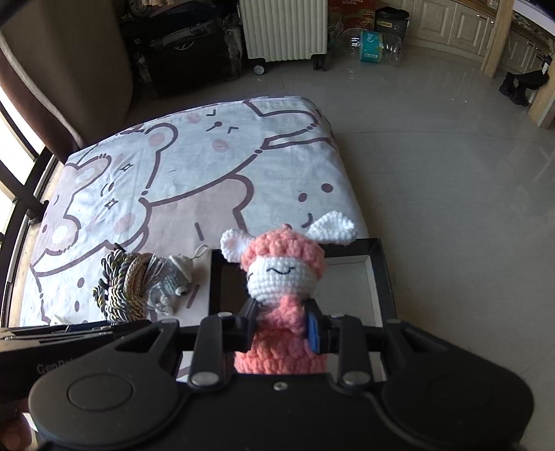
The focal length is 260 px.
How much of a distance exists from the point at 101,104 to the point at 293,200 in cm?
82.0

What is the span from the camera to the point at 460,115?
2.561ft

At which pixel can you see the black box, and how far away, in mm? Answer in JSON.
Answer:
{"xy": [380, 277], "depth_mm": 288}

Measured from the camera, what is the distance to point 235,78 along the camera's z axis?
925 millimetres

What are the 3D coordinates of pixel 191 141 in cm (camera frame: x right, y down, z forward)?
(-19.2, -21.4, 49.3)

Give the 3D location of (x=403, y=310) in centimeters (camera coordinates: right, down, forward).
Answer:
(24.5, 13.6, 47.3)

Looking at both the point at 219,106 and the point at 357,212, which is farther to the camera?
the point at 219,106

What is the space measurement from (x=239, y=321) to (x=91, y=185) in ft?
1.917

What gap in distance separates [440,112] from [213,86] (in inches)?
36.50

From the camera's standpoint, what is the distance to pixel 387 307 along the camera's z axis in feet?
0.879

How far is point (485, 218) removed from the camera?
0.559 m

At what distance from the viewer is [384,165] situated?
2.133 ft

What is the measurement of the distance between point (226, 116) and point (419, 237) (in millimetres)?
518

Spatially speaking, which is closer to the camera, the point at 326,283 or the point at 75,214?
the point at 326,283

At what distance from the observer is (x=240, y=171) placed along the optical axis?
437 mm

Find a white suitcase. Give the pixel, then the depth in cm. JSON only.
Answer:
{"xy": [284, 27], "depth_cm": 76.4}

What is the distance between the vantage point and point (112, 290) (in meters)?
0.284

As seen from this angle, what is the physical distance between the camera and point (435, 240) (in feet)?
1.768

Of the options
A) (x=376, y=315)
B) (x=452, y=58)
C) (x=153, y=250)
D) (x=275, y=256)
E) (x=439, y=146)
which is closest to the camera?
(x=275, y=256)
